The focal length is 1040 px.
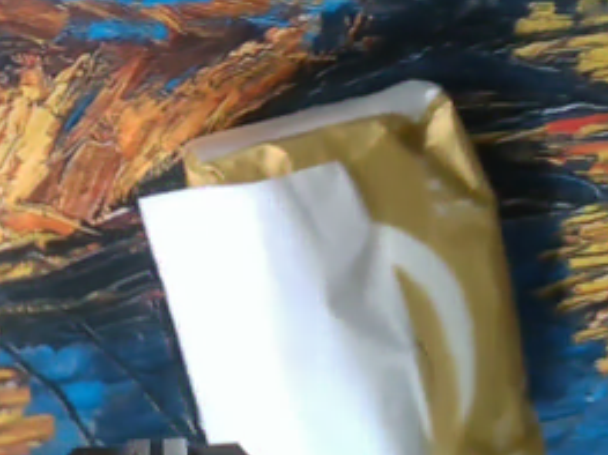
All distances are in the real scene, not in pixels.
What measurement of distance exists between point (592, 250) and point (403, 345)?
10.9 centimetres

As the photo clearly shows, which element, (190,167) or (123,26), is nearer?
(190,167)

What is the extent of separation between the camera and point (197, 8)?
365 mm

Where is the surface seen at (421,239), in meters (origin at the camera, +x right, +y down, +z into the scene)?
(0.036, 0.003, 0.331)

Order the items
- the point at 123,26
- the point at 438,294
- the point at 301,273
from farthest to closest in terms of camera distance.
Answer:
the point at 123,26 > the point at 438,294 > the point at 301,273

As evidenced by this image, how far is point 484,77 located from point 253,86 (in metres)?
0.083

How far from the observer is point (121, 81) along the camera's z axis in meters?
0.362

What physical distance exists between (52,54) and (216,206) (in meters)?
0.096

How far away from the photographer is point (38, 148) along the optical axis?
361 millimetres

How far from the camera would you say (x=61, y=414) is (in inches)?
14.99

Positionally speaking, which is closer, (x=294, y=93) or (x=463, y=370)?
(x=463, y=370)

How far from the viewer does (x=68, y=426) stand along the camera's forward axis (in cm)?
38.1

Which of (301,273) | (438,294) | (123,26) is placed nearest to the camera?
(301,273)

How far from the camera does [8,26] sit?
14.06 inches

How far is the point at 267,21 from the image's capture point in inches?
14.33

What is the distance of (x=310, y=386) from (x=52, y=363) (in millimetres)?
110

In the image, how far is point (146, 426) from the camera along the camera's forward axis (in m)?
0.386

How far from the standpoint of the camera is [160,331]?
38.2 cm

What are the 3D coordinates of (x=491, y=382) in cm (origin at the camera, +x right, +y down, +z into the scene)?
(5.9, 4.9, 34.7)

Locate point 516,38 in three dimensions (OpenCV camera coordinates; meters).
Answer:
(0.075, -0.068, 0.382)

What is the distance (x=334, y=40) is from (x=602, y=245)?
0.410ft

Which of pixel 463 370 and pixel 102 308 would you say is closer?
pixel 463 370

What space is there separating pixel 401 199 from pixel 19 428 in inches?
6.52
